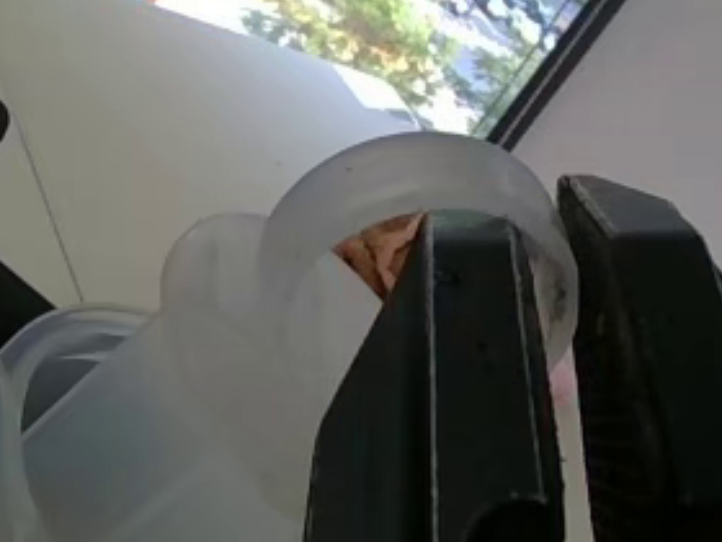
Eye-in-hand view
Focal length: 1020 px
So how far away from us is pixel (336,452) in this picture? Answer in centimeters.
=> 6.8 cm from the camera.
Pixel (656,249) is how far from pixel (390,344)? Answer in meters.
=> Approximately 0.022 m.
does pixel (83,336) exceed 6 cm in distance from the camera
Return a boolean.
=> true
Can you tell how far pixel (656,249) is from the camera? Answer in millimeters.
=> 77 mm, roughly.
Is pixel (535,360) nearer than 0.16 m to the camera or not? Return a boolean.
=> true
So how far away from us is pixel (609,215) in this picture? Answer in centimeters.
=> 8.5 cm from the camera.
